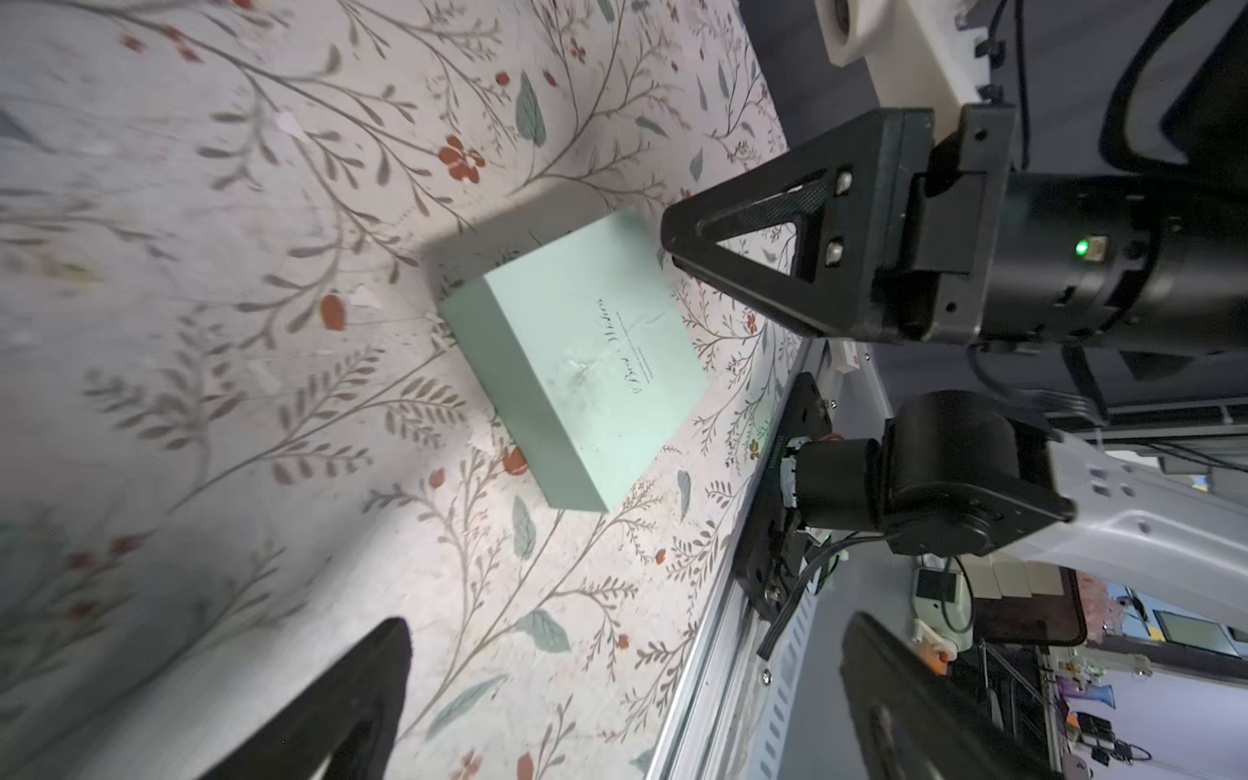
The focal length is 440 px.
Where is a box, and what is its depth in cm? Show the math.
Pixel: (565, 326)
Endpoints: (534, 251), (646, 468)
Apparent size = √((646 − 534)² + (468 − 251)²) = 244 px
True size ≈ 9.0 cm
Distance from the camera = focal length × true size ÷ apparent size = 440 × 9.0 ÷ 244 = 16.2 cm
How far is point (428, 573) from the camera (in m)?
0.150
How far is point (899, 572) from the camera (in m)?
0.553
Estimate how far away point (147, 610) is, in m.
0.103
